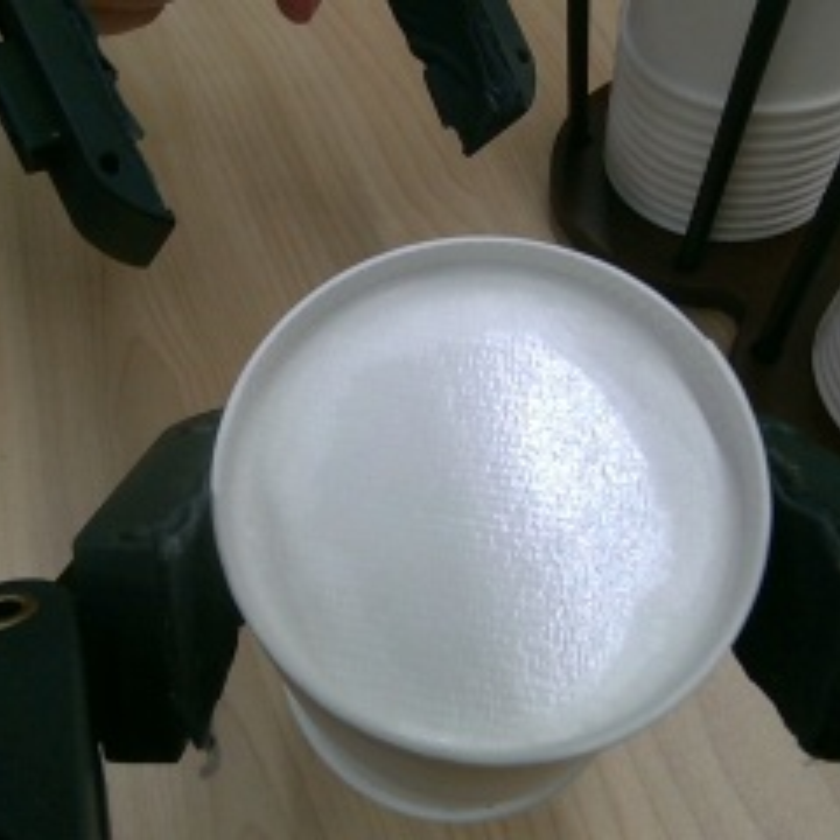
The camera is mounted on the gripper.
Prompt: What's the grasp width for the white paper cup at <491, 481>?
Response: ~5.7 cm

Prompt: For this image, determine the depth of the white paper cup at <491, 481>.
Response: ~8.2 cm

